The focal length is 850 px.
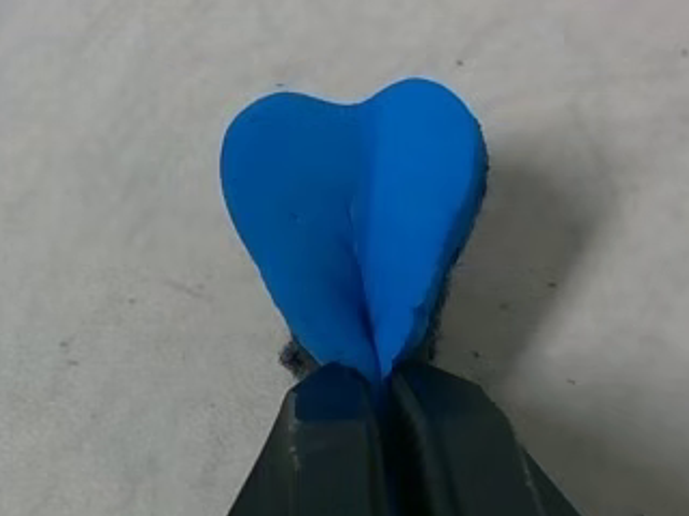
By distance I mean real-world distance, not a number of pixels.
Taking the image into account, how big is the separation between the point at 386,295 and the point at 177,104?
7.0 cm

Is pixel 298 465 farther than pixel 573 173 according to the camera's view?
No

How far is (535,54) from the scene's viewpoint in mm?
142

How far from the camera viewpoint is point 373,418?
3.26 inches

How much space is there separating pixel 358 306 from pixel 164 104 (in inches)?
2.71

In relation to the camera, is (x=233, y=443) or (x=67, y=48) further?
(x=67, y=48)

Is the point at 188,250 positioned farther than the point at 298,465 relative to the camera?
Yes

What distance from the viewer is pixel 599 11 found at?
143 mm

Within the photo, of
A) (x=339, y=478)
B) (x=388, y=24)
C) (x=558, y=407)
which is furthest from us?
(x=388, y=24)

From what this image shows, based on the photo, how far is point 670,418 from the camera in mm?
116

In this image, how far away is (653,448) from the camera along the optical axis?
11.4 cm

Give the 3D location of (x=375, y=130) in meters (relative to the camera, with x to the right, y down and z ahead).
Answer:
(0.004, -0.016, 0.111)

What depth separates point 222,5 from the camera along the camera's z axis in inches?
6.21

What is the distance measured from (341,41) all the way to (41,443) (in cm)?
8.5

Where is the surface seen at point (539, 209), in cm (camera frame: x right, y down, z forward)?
(2.9, -0.7, 13.1)

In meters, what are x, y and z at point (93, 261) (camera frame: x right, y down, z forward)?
(-0.043, 0.001, 0.143)

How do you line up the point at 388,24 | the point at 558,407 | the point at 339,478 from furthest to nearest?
the point at 388,24 → the point at 558,407 → the point at 339,478

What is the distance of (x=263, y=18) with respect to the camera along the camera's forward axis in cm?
15.6

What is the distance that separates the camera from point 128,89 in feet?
0.506

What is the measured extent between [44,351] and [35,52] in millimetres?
60

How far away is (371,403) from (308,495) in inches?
0.72

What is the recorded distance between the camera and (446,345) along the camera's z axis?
0.125m
